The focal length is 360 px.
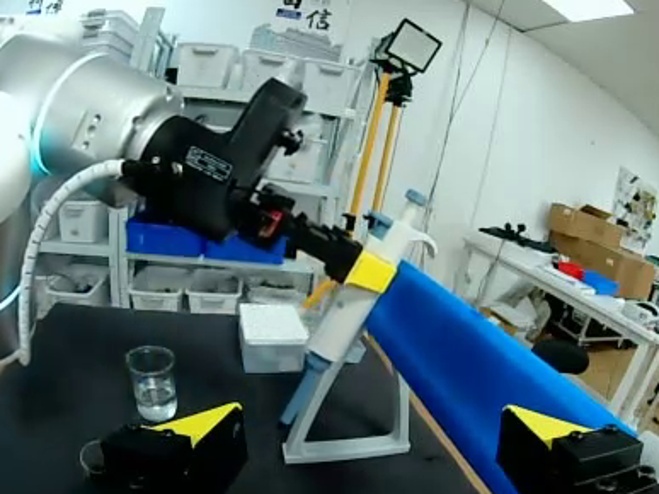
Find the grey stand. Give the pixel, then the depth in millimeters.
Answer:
(336, 428), 448 millimeters

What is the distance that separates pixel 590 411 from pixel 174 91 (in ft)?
1.010

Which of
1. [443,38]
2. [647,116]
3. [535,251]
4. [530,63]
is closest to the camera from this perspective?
[535,251]

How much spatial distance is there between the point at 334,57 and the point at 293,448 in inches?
91.72

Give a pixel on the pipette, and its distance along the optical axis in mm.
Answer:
(343, 304), 269 mm

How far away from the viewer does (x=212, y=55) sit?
152.2cm

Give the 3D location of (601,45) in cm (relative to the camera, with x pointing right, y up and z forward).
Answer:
(209.0, 173.8, 193.3)

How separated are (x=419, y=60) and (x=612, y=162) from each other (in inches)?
116.66

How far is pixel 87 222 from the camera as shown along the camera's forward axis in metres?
1.612

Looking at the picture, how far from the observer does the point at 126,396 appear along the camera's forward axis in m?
0.427

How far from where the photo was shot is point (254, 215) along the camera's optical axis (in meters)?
0.222

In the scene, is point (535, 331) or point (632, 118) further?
point (632, 118)

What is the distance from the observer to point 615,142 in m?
2.908

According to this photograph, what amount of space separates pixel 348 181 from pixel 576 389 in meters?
1.770

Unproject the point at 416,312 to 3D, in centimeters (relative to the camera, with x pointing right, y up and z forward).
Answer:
(6.3, -4.8, 25.5)

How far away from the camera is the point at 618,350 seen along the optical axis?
2.541m

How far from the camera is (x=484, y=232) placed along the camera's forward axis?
7.291 feet

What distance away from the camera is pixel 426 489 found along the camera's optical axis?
34.4 cm

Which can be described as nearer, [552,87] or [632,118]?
[552,87]

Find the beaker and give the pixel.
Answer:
(150,380)
